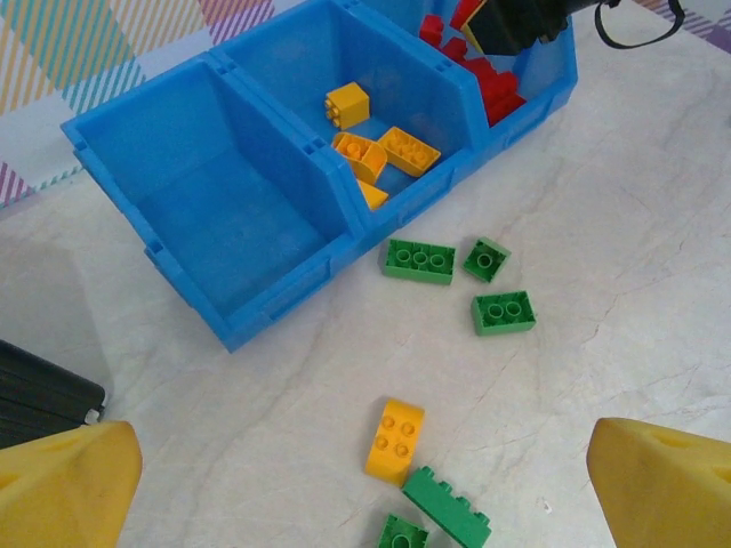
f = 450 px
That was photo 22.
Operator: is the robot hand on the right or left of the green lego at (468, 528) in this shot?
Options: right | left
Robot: left
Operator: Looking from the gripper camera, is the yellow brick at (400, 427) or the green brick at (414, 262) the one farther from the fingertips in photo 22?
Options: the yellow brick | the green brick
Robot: the green brick
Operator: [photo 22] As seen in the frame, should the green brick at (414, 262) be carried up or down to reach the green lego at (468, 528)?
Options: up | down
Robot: down
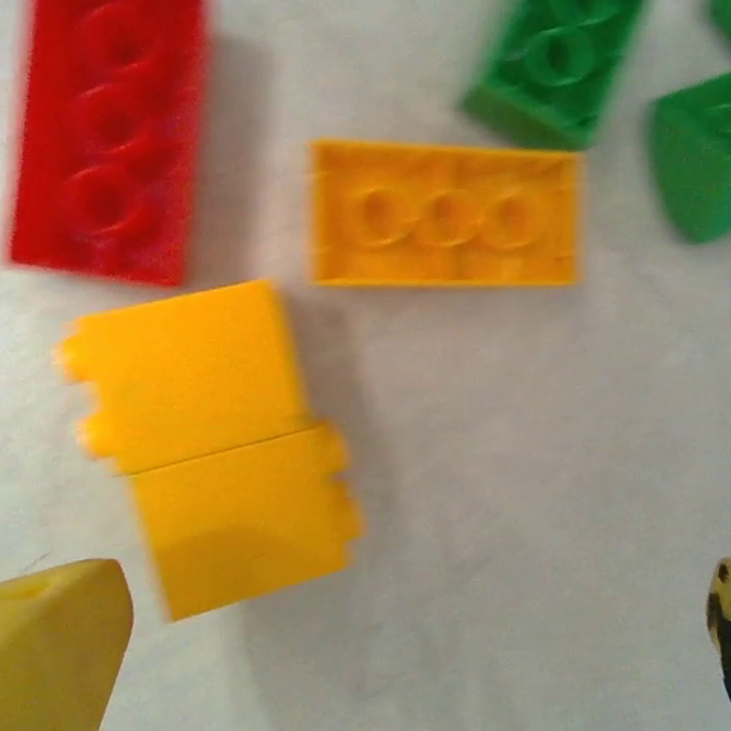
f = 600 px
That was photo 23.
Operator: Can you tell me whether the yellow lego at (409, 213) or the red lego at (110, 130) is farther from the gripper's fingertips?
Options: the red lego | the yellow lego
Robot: the red lego
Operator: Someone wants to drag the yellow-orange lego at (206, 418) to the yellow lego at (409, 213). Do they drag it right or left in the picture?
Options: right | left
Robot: right
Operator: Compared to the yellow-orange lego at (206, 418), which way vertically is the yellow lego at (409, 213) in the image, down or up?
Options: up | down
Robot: up
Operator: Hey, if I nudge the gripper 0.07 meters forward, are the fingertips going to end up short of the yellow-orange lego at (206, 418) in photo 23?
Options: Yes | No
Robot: No
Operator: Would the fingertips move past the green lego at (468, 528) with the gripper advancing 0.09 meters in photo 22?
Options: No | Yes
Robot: No
